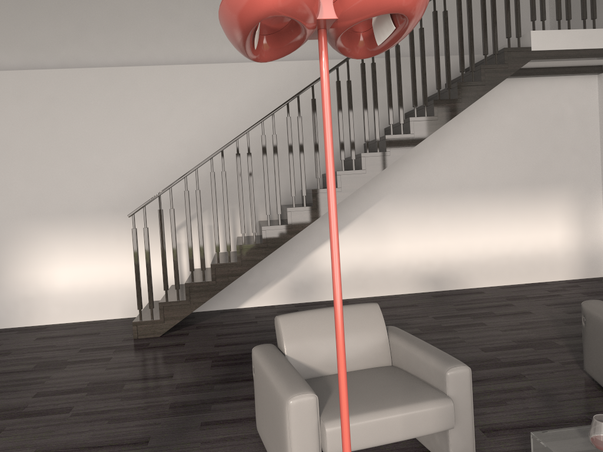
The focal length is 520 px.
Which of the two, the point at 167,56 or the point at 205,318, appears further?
the point at 167,56

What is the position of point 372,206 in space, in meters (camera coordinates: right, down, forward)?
(0.90, 0.01, 6.59)

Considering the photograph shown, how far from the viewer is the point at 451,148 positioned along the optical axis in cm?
668

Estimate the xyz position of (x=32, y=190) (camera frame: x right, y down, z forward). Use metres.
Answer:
(-3.15, -0.17, 6.12)

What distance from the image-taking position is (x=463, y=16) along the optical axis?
768 centimetres

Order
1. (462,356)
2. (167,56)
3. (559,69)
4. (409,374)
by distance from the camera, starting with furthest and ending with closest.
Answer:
1. (167,56)
2. (559,69)
3. (462,356)
4. (409,374)

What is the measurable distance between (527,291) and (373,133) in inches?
107

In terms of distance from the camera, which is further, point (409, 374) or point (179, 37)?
point (179, 37)

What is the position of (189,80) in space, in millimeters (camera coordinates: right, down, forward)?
(-1345, -1513, 6287)

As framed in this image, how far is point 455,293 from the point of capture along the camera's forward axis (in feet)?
21.4

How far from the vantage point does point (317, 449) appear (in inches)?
91.4

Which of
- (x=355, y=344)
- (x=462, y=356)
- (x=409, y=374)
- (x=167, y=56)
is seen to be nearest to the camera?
(x=409, y=374)

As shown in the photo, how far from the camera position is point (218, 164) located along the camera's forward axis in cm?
635

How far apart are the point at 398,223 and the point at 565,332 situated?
2.43 m

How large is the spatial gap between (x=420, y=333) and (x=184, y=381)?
2.22 m

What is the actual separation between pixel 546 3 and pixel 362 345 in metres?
6.99

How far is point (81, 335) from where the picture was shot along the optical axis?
559 cm

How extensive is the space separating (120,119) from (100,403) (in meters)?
3.57

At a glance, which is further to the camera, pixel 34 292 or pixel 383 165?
pixel 34 292

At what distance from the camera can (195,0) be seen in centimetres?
724

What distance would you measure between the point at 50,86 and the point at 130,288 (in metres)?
2.55

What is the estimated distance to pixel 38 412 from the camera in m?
3.61

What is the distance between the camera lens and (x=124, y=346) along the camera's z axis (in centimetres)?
509
